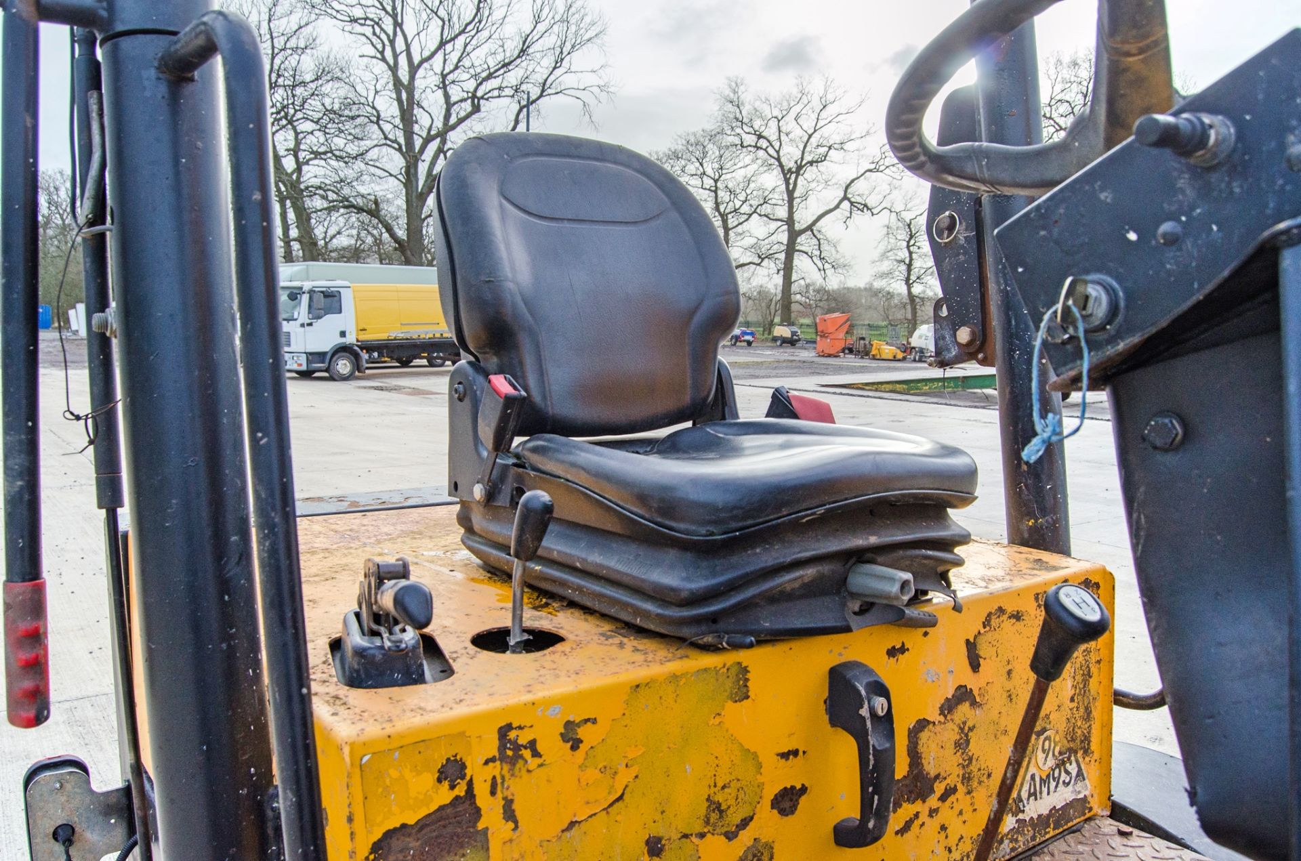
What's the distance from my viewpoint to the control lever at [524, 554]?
about 1299 mm
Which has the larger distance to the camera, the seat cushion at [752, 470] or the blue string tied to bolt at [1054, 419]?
the seat cushion
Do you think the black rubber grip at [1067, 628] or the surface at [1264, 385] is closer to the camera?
the surface at [1264, 385]
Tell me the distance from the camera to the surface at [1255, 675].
about 1064 mm
